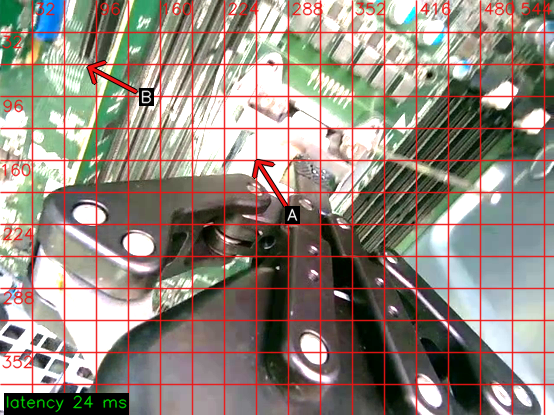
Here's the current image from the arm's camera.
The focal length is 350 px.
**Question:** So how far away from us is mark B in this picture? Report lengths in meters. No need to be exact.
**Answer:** The camera is 0.15 meters from mark B.

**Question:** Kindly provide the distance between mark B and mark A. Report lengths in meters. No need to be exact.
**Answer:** Approximately 0.08 meters.

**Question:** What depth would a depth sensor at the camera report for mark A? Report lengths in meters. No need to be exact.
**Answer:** It's roughly 0.16 meters from the lens.

